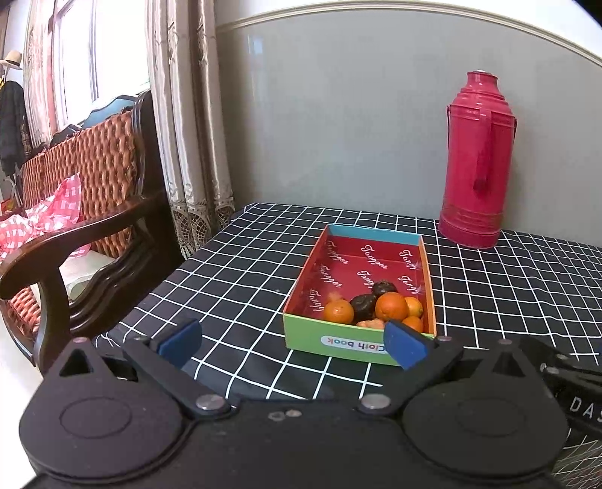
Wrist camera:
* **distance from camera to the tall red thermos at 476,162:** 41.1 cm
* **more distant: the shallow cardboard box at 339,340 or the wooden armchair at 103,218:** the wooden armchair
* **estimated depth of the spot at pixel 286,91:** 62.6 cm
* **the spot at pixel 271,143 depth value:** 70.8 cm
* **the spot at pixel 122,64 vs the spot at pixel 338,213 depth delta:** 11.9 cm
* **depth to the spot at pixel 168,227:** 80.2 cm
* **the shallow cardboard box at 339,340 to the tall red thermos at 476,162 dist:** 40.1 cm
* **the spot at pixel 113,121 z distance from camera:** 70.0 cm
